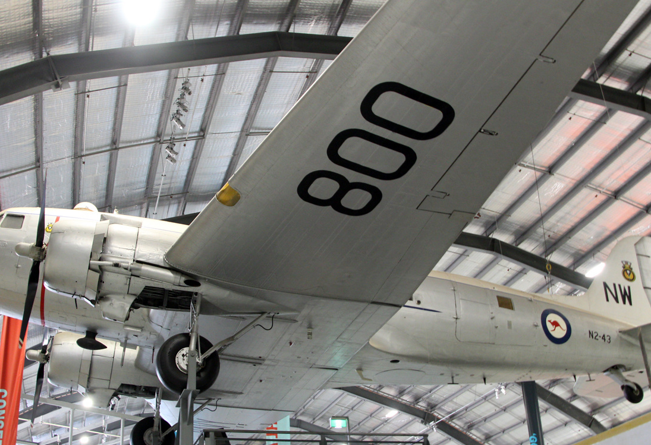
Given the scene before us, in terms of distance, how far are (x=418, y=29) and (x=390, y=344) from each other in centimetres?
656

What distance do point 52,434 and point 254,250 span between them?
98.3 ft

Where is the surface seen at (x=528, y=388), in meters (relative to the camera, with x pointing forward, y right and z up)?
(26.01, 8.15, -6.71)

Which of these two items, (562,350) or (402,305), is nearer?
(402,305)

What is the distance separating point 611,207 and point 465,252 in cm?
522

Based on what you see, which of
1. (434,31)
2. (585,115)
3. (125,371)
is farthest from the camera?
(585,115)

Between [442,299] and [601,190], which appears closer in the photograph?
[442,299]

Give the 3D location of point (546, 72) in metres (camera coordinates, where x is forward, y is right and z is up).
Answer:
(6.26, 2.08, 1.41)

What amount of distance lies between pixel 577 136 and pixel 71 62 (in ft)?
47.4

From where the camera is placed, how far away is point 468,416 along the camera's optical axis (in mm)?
32943

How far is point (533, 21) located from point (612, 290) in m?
10.3

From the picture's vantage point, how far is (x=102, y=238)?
8.56 m

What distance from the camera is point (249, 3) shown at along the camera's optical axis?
47.0ft

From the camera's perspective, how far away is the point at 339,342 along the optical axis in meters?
9.75

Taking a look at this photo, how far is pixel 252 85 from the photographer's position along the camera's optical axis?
17.1 m

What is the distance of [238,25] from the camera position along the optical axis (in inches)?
577

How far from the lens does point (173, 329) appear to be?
966cm

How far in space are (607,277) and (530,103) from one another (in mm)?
9523

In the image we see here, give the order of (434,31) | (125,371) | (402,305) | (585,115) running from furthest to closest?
(585,115) → (125,371) → (402,305) → (434,31)

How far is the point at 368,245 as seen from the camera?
7873mm

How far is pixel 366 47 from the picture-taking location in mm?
6003

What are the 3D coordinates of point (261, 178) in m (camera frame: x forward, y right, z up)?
(6.94, -0.69, 0.47)
